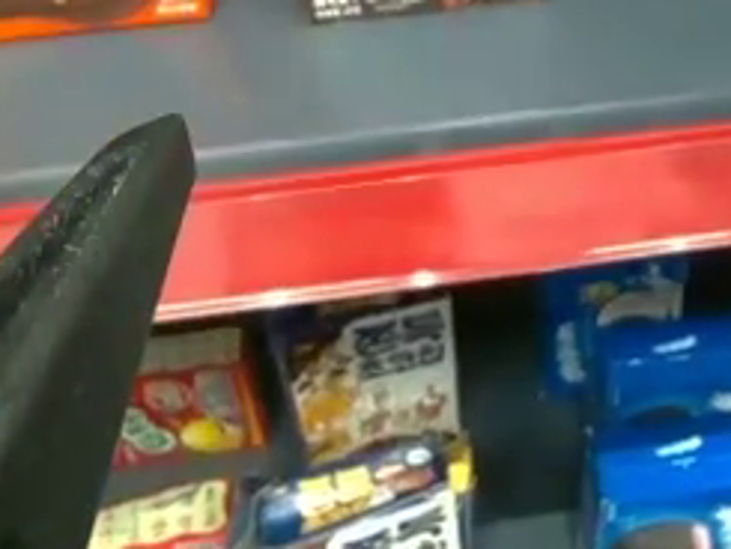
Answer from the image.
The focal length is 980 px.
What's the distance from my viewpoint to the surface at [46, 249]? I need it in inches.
3.8 inches, roughly.

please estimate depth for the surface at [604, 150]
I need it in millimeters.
Looks like 300 millimeters.

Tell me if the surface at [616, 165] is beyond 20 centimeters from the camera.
Yes.

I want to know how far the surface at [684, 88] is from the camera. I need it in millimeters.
Somewhere near 310 millimeters.

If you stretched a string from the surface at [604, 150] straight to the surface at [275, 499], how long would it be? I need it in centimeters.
~30.0 centimeters

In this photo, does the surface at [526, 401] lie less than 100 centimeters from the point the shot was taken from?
Yes.

